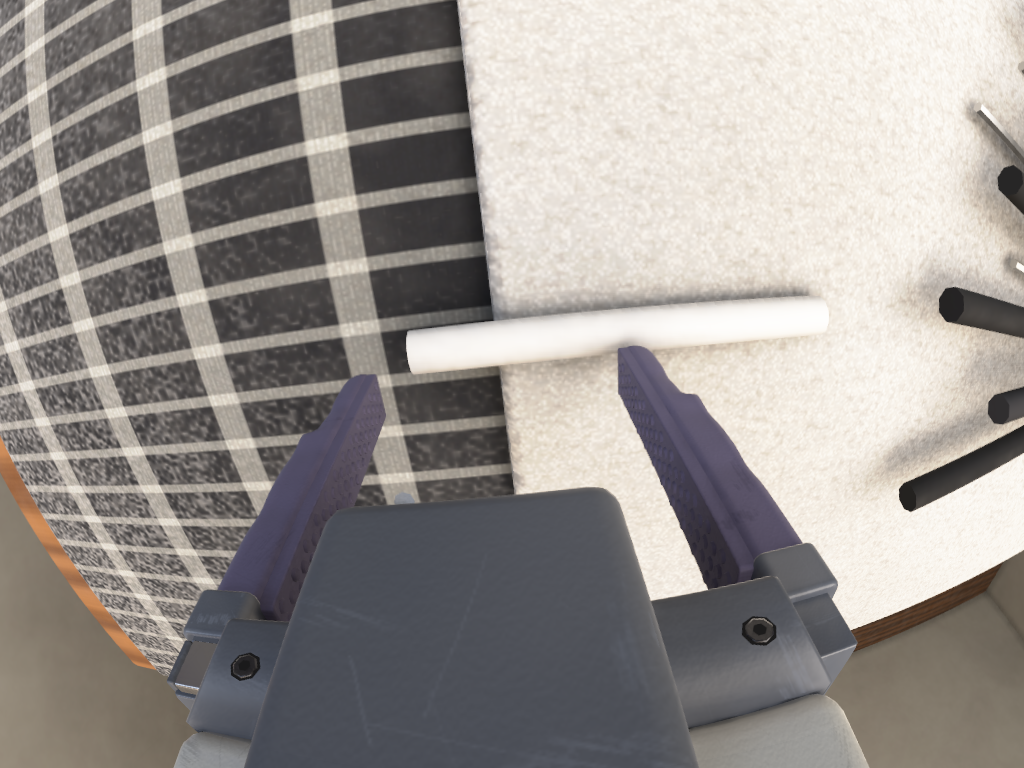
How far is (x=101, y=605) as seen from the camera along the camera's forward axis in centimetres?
29.6

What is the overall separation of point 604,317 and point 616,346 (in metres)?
0.011

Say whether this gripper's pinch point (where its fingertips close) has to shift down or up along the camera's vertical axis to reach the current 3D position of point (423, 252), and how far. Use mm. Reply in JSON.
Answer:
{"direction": "up", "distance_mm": 49}

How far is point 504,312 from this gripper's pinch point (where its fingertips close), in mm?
28

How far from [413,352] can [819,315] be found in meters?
0.153

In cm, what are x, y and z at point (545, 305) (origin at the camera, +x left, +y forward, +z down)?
(-1.2, 17.9, -2.8)

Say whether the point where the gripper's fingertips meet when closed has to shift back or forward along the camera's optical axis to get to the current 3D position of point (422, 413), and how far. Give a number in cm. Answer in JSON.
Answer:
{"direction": "forward", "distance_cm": 4.4}

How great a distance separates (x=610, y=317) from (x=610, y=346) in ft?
0.033

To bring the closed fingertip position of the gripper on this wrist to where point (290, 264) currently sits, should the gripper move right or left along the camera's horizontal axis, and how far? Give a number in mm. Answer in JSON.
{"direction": "left", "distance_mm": 83}

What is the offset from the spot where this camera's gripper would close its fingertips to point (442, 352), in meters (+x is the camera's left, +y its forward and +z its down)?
(0.019, 0.000, -0.010)

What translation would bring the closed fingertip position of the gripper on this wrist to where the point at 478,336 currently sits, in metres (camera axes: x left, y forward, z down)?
(0.007, 0.000, -0.016)

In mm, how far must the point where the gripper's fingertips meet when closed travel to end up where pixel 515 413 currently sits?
33

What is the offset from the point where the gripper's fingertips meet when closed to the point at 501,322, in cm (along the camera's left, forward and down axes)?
(-0.1, 0.3, -2.1)

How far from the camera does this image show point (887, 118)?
0.145m

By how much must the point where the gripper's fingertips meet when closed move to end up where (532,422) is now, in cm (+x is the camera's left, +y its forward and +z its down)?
(-1.3, 3.2, 1.6)

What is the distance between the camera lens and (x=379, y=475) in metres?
0.227

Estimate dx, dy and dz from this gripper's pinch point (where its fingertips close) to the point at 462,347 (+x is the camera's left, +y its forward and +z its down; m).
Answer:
(0.012, 0.000, -0.012)

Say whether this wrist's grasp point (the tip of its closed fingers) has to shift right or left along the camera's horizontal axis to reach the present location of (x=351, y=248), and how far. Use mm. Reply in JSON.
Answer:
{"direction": "left", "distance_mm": 57}

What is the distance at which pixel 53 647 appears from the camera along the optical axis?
2.530 ft

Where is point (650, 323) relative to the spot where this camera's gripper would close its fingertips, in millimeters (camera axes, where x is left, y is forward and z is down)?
(-52, -1, -20)
